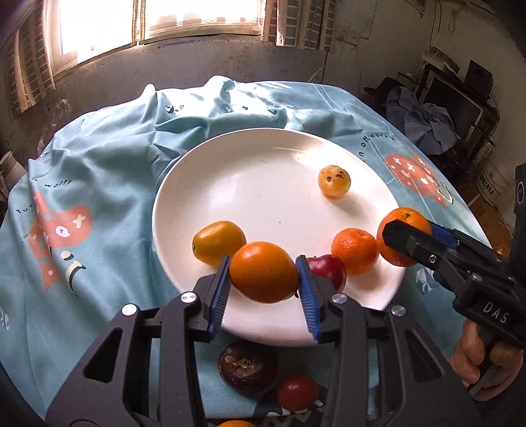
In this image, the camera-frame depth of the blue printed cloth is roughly 19 cm.
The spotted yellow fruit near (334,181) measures 4 cm across.
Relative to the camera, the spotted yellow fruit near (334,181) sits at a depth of 21 cm.
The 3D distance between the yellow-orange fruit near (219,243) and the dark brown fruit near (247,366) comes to 9 cm.
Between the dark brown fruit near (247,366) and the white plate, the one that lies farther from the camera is the white plate.
